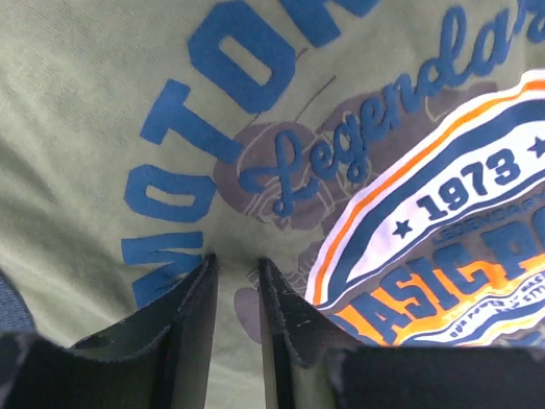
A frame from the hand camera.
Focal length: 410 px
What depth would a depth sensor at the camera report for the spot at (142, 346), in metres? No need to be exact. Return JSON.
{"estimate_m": 0.07}
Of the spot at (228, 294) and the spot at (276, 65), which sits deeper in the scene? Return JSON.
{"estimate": "spot at (228, 294)"}
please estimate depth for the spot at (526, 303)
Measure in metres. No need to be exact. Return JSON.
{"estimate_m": 0.17}
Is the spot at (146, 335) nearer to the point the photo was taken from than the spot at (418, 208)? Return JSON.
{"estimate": true}
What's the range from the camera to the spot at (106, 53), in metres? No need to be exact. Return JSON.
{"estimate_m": 0.10}
